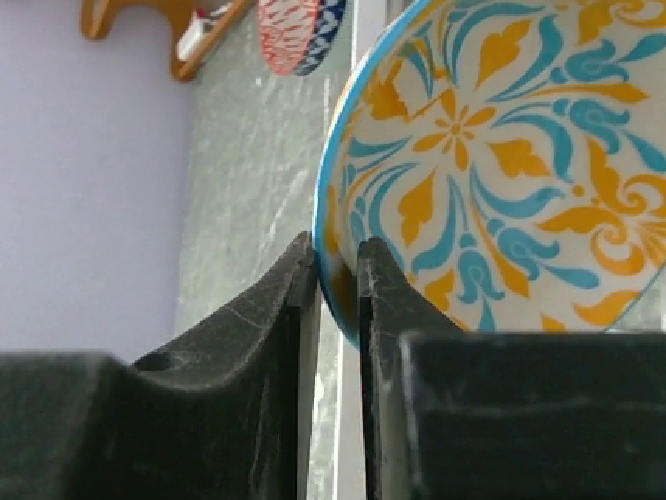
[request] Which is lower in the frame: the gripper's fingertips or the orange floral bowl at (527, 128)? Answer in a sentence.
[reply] The gripper's fingertips are lower in the frame.
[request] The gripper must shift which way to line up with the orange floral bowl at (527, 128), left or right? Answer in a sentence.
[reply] To bring the tool in line with the orange floral bowl at (527, 128), nudge it right.
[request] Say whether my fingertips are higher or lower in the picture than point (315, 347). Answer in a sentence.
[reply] The fingertips are higher in the picture.
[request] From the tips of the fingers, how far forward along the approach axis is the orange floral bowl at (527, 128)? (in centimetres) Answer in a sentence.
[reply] The approach depth from the fingertips to the orange floral bowl at (527, 128) is about 4.1 centimetres.
